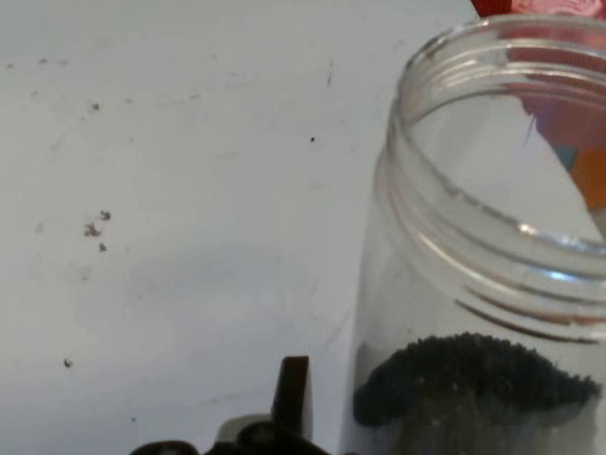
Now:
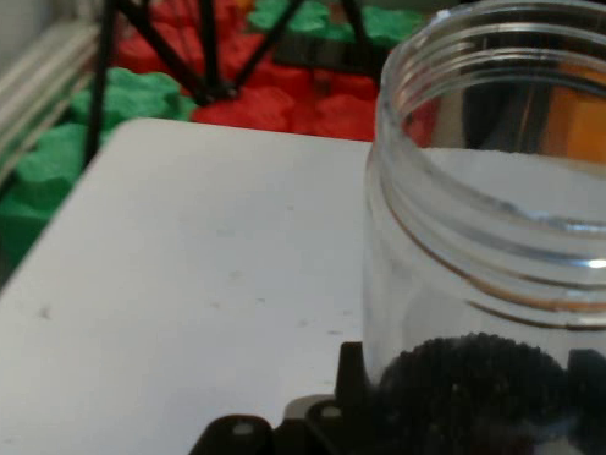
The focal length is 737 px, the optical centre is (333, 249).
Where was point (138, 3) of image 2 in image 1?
out of view
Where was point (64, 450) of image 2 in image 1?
out of view
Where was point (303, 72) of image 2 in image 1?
out of view
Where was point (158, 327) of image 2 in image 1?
out of view
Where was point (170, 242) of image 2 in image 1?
out of view
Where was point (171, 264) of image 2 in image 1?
out of view
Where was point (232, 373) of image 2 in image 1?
out of view
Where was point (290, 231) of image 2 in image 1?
out of view
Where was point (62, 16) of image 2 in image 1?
out of view
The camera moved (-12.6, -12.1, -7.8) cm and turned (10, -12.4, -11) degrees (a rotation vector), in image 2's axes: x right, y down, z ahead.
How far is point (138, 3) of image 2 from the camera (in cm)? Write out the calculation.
Same point in image 1: out of view, so can't triangulate
Depth by eye ≈ 106.4 cm
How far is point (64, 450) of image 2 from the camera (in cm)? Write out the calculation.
Same point in image 1: out of view, so can't triangulate
Depth by eye ≈ 46.3 cm
